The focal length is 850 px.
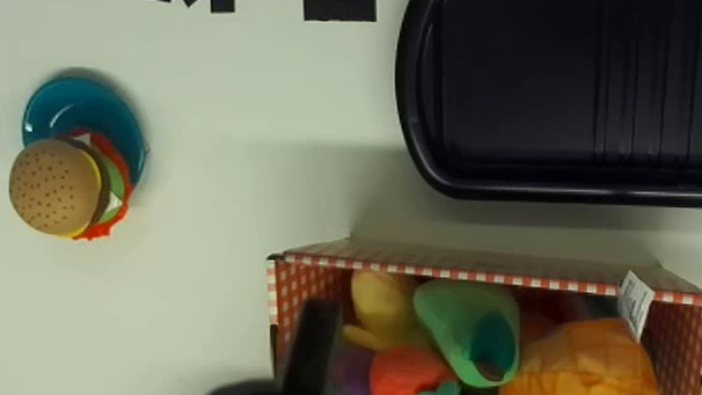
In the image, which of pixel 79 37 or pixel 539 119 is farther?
pixel 79 37

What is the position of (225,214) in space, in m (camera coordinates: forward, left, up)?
(0.644, 0.094, -0.013)

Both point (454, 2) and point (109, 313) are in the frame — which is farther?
point (109, 313)

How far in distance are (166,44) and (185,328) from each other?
0.223m

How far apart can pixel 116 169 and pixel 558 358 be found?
1.141 feet

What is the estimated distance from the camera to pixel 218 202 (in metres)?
0.642

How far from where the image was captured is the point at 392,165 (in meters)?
0.597

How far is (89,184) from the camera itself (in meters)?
0.609

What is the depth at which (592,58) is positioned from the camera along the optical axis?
528mm

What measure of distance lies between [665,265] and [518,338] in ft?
0.457

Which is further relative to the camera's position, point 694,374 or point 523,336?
point 523,336

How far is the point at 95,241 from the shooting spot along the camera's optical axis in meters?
0.680

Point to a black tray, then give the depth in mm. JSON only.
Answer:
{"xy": [615, 77], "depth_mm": 528}

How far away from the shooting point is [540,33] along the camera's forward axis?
0.532 meters

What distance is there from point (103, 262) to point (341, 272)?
7.97 inches

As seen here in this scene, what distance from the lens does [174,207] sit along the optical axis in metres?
0.654

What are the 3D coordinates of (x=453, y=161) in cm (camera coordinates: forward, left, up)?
(57.1, -7.0, 2.4)

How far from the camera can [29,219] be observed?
610mm
